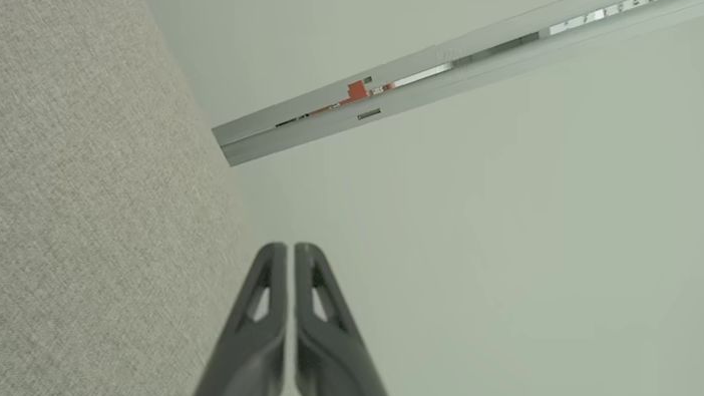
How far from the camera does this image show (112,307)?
0.22 m

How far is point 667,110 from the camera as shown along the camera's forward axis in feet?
2.61

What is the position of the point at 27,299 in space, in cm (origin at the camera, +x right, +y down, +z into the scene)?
(-13.1, 4.1, 17.8)

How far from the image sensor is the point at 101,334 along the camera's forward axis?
8.32 inches

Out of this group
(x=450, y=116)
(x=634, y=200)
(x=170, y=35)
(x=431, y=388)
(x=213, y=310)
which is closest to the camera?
(x=213, y=310)

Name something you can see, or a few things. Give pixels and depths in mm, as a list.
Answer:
- metal rail (536, 39): 738 mm

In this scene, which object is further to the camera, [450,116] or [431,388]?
[431,388]

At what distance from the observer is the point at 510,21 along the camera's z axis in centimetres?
72.0

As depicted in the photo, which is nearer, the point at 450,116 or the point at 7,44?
the point at 7,44

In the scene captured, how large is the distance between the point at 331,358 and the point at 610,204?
902 mm

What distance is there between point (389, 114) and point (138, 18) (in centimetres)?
47.2

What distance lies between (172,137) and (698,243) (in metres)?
0.92

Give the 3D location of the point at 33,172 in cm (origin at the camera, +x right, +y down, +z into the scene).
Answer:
(-14.2, -1.2, 20.0)

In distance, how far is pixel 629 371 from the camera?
1069mm

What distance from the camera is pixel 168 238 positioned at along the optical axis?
29.3 cm

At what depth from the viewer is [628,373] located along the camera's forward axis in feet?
3.52

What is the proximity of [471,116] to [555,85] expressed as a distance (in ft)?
0.39

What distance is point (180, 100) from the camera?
1.253ft
